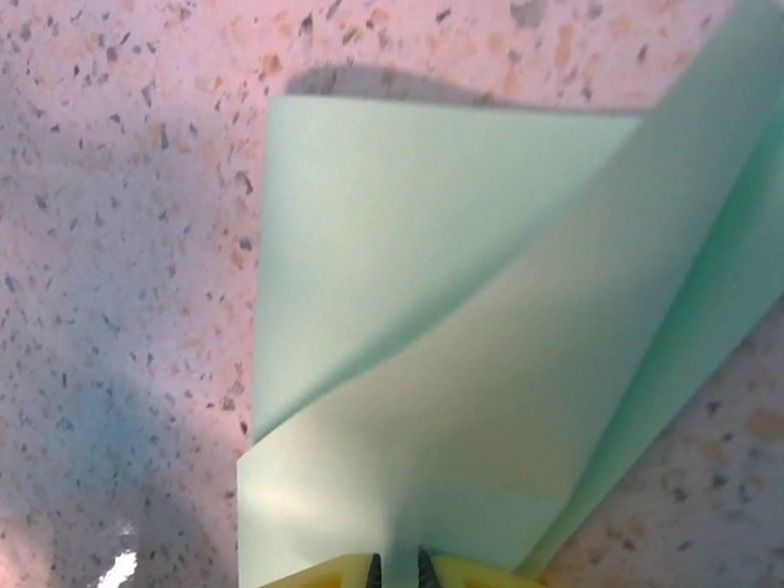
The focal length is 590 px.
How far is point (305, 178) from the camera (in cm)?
9.4
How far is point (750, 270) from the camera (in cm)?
6.5
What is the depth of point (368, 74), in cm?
8.7
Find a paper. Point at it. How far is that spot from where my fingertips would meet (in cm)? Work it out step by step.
Where the fingertips would meet: at (401, 582), depth: about 9.3 cm
Paper: at (475, 270), depth: about 8.1 cm
Ahead = object depth - fingertip depth = 8.1 - 9.3 = -1.2 cm
Right of the fingertips: about 1.0 cm
Down from the fingertips: about -4.8 cm
Total distance = sqrt(ahead^2 + right^2 + down^2) = sqrt((-1.2)^2 + 1.0^2 + (-4.8)^2) = 5.0 cm
